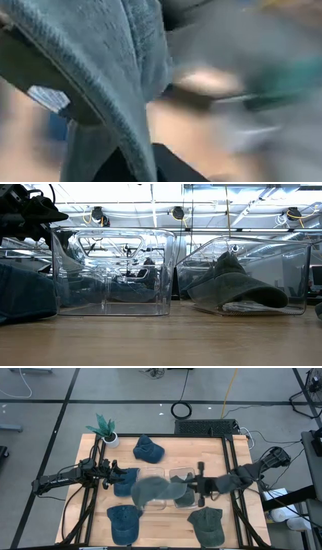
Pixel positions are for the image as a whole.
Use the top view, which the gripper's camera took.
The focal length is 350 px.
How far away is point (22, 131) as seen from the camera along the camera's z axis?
1.721 feet

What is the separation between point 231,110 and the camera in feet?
2.432

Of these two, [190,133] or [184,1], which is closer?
[184,1]

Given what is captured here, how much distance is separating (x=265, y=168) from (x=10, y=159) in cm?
50.7

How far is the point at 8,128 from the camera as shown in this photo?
20.26 inches

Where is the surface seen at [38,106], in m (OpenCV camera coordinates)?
(-0.209, 0.027, 0.579)

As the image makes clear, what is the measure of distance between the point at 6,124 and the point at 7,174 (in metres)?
0.092

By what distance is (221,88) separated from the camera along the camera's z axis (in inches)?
35.43

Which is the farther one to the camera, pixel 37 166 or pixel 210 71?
pixel 210 71

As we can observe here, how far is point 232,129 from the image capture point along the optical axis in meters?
0.730

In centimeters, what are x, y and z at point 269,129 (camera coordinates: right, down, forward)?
(21.4, 7.9, 76.1)

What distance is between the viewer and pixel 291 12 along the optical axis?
3686 mm

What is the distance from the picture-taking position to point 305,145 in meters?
2.817

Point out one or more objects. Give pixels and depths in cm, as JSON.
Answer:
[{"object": "cloth", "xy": [134, 154], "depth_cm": 8.6}]

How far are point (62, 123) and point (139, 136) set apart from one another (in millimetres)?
462

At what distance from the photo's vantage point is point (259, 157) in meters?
0.774

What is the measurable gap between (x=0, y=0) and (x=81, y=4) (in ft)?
0.083

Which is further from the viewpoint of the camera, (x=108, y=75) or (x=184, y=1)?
(x=184, y=1)
